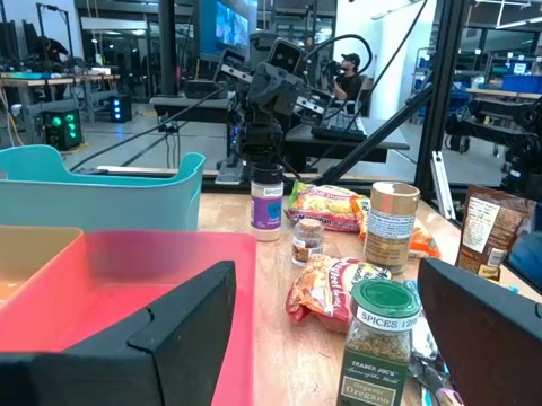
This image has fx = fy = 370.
Operator: If this image were mirrored left-to-right, would the spice jar at (384, 305) then be to the left or right of the purple label at (267, 206)?
Robot: left
Operator: Counting the spice jar at (384, 305) and the purple label at (267, 206), how many lie further right in the image than the purple label at (267, 206): none or one?
Robot: one
Operator: Which has less clearance from the photo's top edge, the purple label at (267, 206) or the spice jar at (384, 305)?
Robot: the purple label
Operator: If you covered the left half of this photo with your hand, would most of the teal bin at (12, 187) still be visible?
Robot: no
